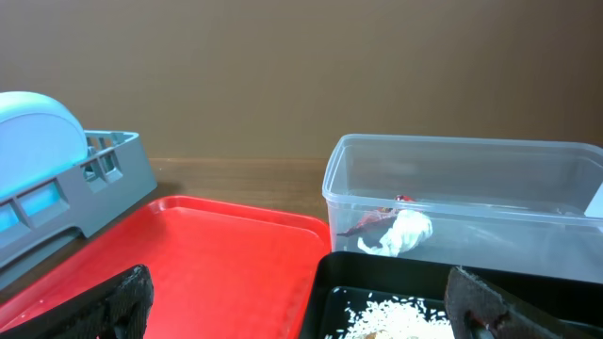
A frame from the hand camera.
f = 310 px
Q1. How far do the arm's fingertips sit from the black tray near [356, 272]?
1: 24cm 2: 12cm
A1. 1

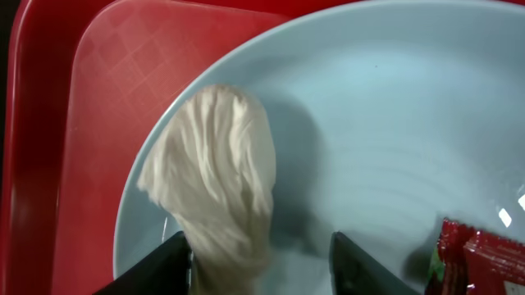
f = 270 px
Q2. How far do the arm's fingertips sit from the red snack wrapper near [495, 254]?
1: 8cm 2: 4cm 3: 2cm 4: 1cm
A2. 1

